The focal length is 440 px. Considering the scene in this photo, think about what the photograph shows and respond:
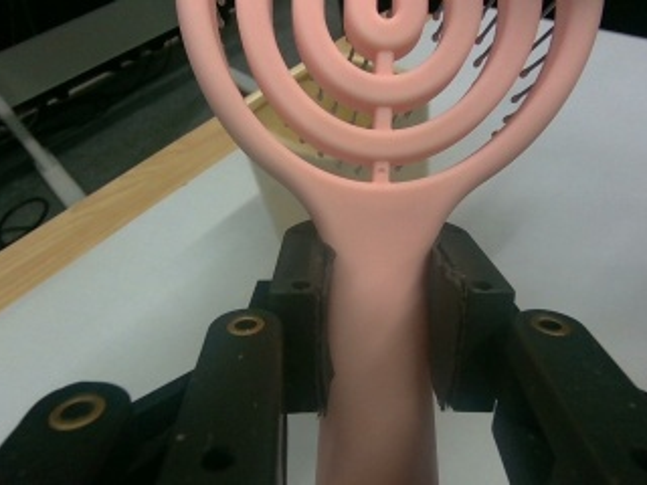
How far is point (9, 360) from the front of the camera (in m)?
0.288

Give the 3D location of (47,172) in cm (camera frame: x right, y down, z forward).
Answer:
(-94.1, -23.8, 149.5)

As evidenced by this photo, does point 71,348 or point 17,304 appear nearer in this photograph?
point 71,348

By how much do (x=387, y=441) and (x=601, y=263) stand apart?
0.247 meters

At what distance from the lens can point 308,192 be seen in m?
0.078

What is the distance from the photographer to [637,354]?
22.7 centimetres

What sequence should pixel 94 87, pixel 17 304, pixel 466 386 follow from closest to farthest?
pixel 466 386 < pixel 17 304 < pixel 94 87

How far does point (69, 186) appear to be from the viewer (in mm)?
1445

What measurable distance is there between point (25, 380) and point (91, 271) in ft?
0.280

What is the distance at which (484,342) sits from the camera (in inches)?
2.61

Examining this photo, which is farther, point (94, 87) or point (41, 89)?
point (94, 87)

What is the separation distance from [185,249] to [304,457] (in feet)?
0.582

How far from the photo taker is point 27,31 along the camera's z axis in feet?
4.395

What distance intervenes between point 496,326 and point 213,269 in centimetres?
26.8

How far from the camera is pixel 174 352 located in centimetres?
27.2

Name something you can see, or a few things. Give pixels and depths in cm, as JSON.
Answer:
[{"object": "pink handle", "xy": [375, 334], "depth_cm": 7.8}]

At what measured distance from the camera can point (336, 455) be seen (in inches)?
3.18

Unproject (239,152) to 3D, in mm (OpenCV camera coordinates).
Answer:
(-76, -82, 399)
